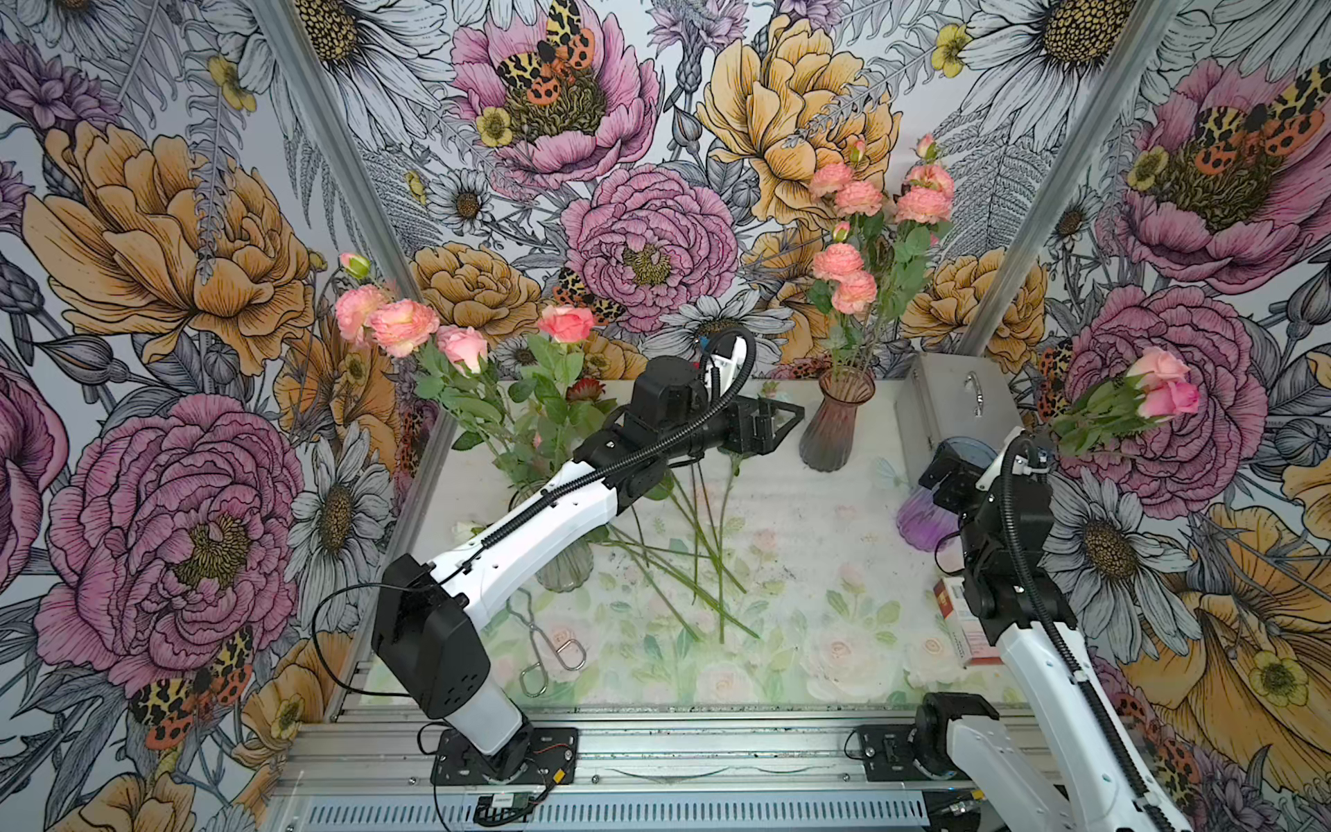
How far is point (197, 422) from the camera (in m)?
0.613
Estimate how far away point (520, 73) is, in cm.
79.9
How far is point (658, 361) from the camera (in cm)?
58.0
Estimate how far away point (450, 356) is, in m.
0.659
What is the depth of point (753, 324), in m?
1.154
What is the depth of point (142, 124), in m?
0.553
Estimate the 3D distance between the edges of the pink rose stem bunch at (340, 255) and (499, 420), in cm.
26.1
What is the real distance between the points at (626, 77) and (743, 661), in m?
0.925
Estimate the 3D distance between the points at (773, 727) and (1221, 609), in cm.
59.6
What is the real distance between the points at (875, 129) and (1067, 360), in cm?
51.5
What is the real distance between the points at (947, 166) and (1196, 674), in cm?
82.3
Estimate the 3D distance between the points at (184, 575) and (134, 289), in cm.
31.6
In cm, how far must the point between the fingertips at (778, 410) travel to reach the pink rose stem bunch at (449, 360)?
43.1
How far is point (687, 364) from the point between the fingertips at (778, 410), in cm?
18.7
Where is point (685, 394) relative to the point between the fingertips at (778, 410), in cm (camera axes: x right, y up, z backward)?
-12.6, 1.1, 14.5
